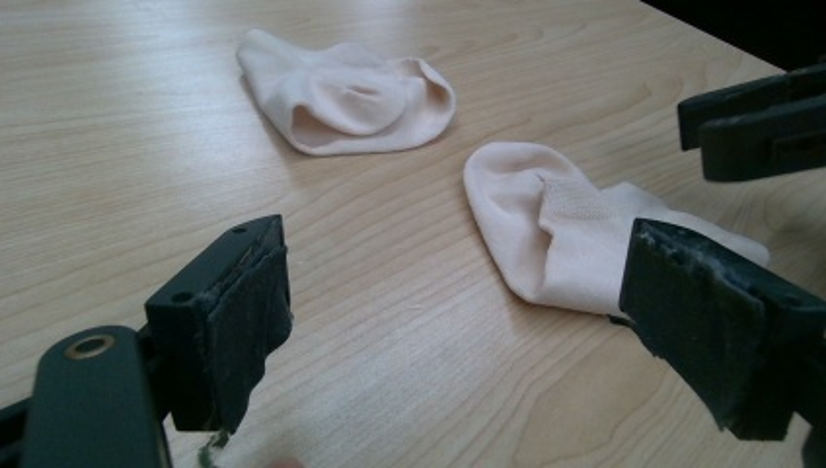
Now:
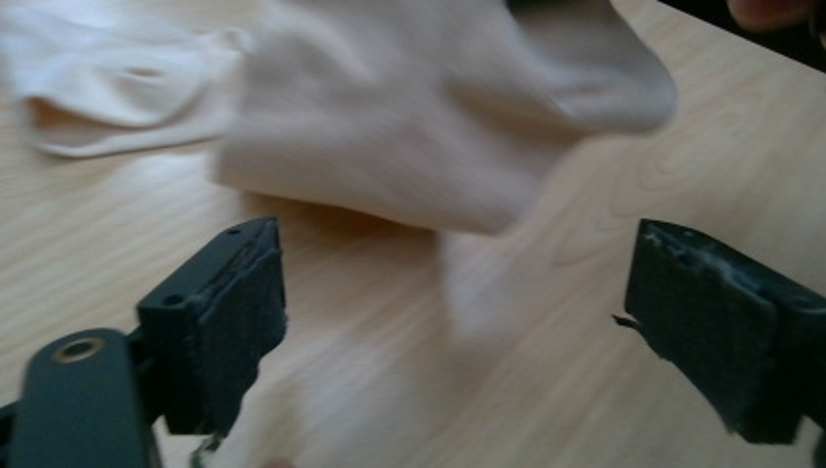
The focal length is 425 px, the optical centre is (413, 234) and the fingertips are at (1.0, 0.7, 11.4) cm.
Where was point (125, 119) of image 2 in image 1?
[349, 128]
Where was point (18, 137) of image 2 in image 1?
[266, 134]
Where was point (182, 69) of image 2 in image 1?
[390, 90]
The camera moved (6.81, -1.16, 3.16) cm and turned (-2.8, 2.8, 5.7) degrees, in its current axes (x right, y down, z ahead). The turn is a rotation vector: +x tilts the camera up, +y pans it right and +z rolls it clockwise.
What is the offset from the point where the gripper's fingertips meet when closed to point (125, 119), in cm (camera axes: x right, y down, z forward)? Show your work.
In image 1: (349, 128)
Lens distortion: small
Corrected for the turn = (349, 128) rotated by (2.8, -2.8, -5.7) degrees = (315, 113)
Disparity in x = 315 - 125 = 190 px
Pixels from centre = 315 - 413 = -98 px
Depth = (focal length * move right - pixels from centre * move ahead) / disparity = (425 * 6.81 - (-98) * 3.16) / 190 = (2894.25 - (-309.68)) / 190 = 3203.93 / 190 = 16.9 cm
Right of the camera = (x - centre x) * depth / focal length = (125 - 413) * 16.9 / 425 = -11.5 cm
Down from the camera = (y - centre y) * depth / focal length = (119 - 234) * 16.9 / 425 = -4.6 cm
From the fingertips = (right, down, depth) - fingertips = (-11.5, -4.6, 16.9) - (1.0, 0.7, 11.4) = (-12.5, -5.3, 5.5) cm
Would closing now pinch that exact spot? no
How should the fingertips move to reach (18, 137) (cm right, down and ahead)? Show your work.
In image 1: (266, 134)
Lens distortion: small
Corrected for the turn = (266, 134) rotated by (2.8, -2.8, -5.7) degrees = (230, 126)
Disparity in x = 230 - 18 = 212 px
Pixels from centre = 230 - 413 = -183 px
Depth = (focal length * move right - pixels from centre * move ahead) / disparity = (425 * 6.81 - (-183) * 3.16) / 212 = (2894.25 - (-578.28)) / 212 = 3472.53 / 212 = 16.4 cm
Right of the camera ~ -15.4 cm
Down from the camera ~ -3.8 cm
From the fingertips = (right, down, depth) - fingertips = (-15.4, -3.8, 16.4) - (1.0, 0.7, 11.4) = (-16.4, -4.5, 5.0) cm
Would closing now pinch that exact spot? no
